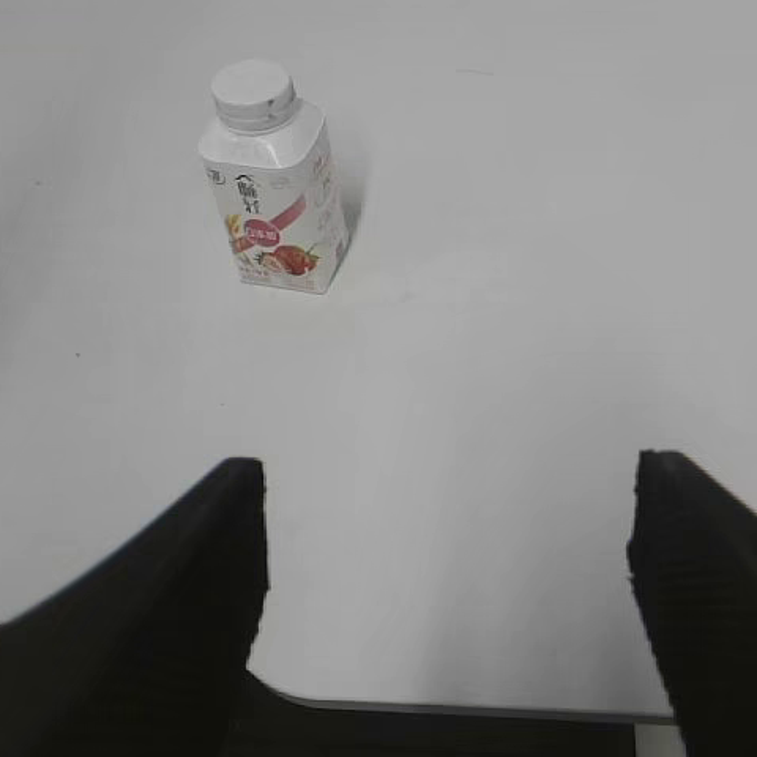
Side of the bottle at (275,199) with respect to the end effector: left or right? left
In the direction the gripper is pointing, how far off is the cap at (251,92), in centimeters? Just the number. 28.7
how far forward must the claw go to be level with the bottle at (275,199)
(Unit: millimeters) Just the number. 295
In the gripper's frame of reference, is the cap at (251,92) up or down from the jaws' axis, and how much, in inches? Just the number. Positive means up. 1.3
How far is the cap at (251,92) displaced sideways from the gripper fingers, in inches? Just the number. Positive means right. -3.5
